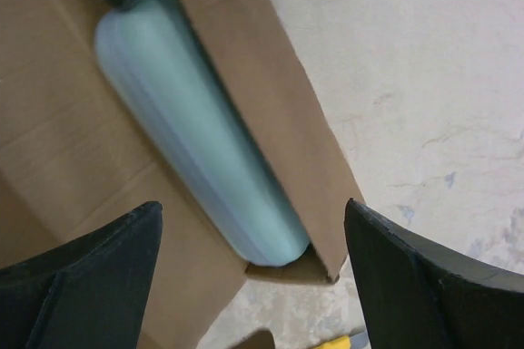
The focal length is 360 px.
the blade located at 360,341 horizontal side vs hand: right
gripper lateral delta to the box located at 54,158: left: 10.4 cm
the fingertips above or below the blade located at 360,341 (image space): above
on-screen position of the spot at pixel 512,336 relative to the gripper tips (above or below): below
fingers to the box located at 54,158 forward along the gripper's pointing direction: 4.1 cm
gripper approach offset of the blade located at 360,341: 1.2 cm
